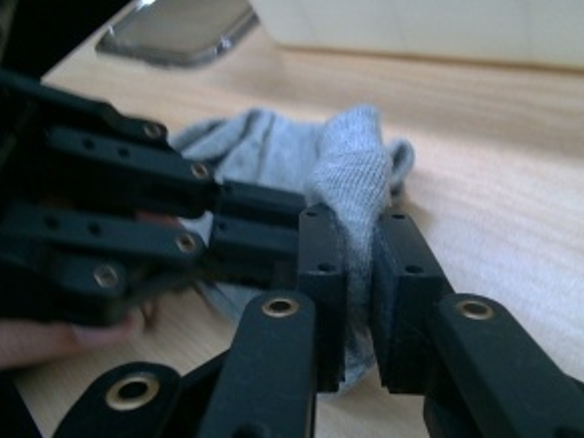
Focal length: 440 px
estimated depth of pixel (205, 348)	158 mm
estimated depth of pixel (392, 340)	77 mm
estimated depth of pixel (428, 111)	183 mm
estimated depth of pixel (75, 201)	130 mm
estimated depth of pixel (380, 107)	198 mm
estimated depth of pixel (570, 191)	133 mm
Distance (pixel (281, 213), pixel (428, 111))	92 mm
